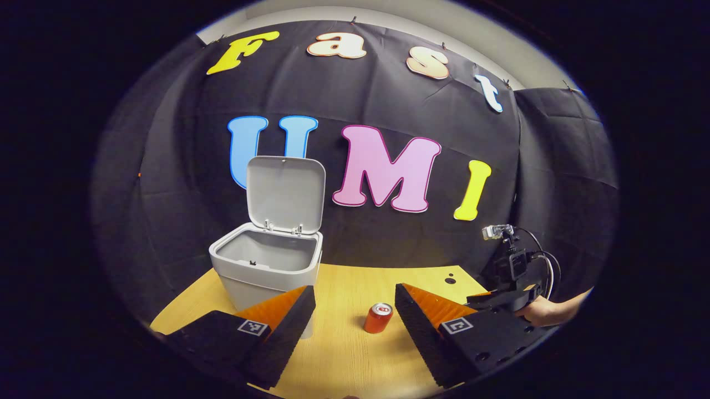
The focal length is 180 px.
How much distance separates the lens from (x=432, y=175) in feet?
1.991

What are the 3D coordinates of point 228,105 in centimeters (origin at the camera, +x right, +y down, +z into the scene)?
(-47.0, -42.3, 42.5)

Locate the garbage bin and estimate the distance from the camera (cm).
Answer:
(266, 269), 24.1 cm

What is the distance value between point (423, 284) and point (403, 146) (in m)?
0.636

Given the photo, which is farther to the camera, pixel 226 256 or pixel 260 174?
pixel 260 174

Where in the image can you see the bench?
(344,354)

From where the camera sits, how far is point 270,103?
457mm

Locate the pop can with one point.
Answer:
(378, 318)

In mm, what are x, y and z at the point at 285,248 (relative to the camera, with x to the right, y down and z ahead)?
(-195, 140, 463)

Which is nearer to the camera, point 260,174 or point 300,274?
point 300,274

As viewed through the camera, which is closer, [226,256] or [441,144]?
[226,256]

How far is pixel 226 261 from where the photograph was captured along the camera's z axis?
22.6 cm

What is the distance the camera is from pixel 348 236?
68.7cm

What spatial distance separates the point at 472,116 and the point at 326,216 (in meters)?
0.770

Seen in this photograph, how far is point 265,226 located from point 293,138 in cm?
32.7

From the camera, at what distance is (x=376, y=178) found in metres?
0.593

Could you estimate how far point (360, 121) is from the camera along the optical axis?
524 millimetres

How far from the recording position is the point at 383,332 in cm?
38.2

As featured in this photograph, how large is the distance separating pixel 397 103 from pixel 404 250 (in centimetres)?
67.2

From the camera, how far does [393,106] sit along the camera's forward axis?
51.3cm
